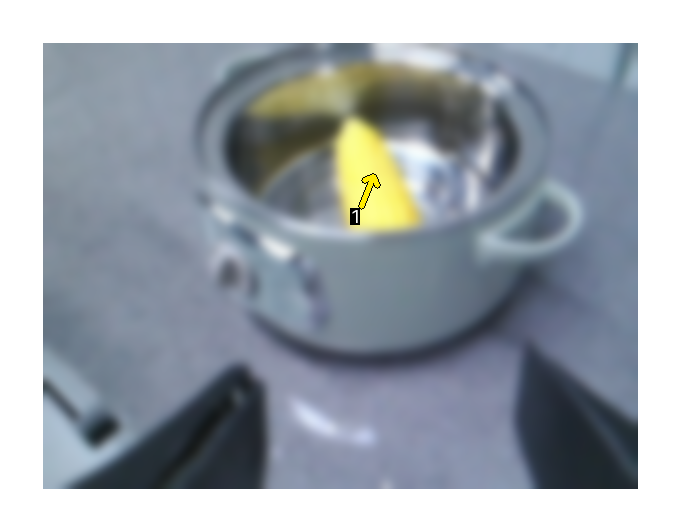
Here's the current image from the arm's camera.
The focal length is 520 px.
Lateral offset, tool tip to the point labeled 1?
0.009 metres to the left
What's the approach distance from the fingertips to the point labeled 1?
0.275 metres
